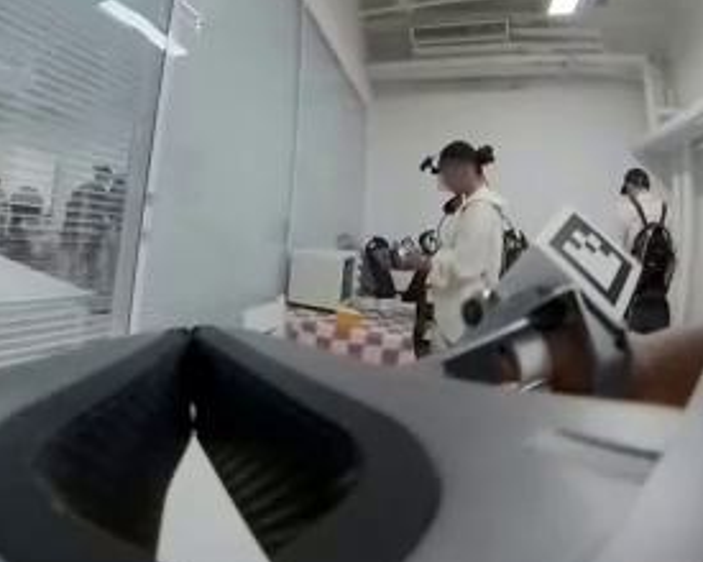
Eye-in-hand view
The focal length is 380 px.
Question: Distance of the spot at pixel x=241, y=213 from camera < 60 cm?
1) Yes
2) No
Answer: 2

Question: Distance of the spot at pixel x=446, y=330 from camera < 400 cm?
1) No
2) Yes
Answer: 2

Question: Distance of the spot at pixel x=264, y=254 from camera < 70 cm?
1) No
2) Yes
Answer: 1

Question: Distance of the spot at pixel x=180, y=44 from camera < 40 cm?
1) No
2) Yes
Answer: 1

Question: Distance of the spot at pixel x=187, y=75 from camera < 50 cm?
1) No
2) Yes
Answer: 1

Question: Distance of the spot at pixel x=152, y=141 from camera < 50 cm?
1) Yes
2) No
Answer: 2

